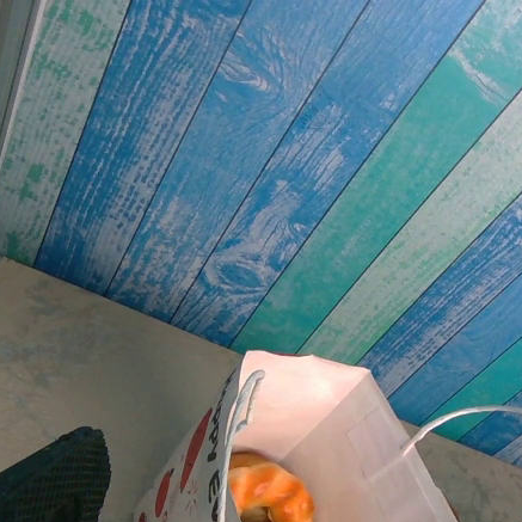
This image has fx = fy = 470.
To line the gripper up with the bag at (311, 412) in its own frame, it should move 0.2in to the left and 8.0in down.
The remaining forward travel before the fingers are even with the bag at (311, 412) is 9.3in.
